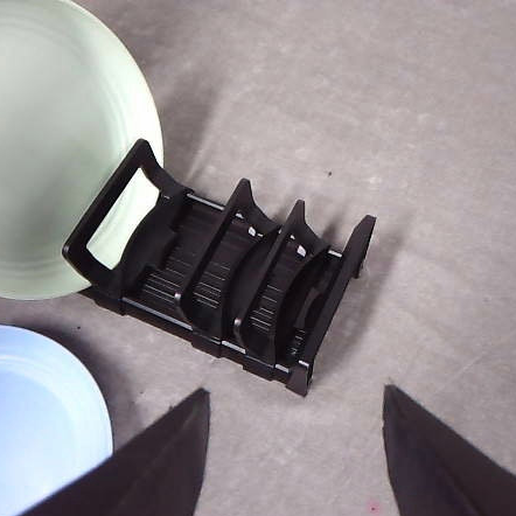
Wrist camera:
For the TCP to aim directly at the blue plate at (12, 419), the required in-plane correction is 20.1 centimetres to the left and 15.7 centimetres down.
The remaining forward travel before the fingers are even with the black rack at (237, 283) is 24.5 centimetres.
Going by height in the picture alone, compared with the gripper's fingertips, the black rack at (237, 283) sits higher.
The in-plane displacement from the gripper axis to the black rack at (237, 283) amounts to 4.2 centimetres to the left and 6.7 centimetres down.
